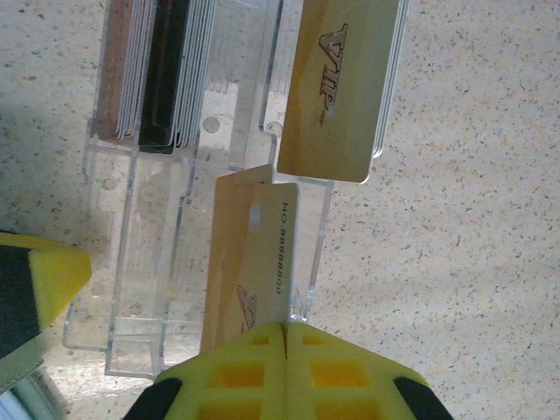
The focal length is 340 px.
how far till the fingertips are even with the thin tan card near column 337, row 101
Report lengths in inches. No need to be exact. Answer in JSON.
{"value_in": 2}
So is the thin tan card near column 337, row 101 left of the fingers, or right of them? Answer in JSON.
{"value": "right"}
